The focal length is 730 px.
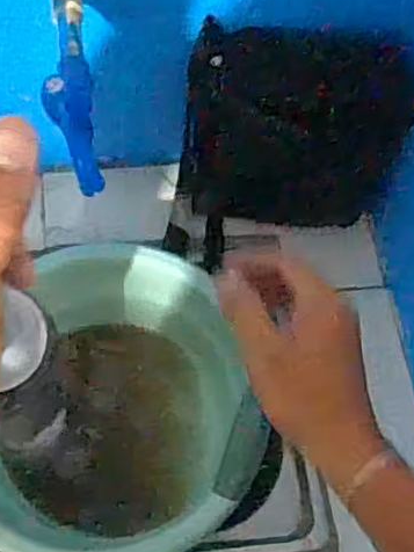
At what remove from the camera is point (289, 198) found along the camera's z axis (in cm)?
85.2

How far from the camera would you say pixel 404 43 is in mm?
732

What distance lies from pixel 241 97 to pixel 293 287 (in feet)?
1.234

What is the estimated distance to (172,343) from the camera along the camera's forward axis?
0.799 metres

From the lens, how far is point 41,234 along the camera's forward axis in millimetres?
863

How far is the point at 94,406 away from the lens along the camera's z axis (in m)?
0.793

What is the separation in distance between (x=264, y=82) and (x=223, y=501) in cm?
43.5

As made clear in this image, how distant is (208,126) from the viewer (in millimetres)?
812

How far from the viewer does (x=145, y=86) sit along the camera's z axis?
29.83 inches

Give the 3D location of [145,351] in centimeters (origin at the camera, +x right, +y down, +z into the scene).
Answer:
(-6.9, 8.5, 80.1)

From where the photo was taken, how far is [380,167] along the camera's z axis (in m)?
0.809

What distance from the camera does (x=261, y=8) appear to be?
735 millimetres

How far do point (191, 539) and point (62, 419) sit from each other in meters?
0.191

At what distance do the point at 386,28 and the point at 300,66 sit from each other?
0.090 m

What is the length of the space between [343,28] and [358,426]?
0.444 meters

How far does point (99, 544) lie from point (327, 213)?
43.8 cm

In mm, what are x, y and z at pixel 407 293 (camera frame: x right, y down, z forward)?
(211, 20, 807)

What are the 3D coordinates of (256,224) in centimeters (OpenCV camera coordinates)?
(5.6, -5.9, 86.6)
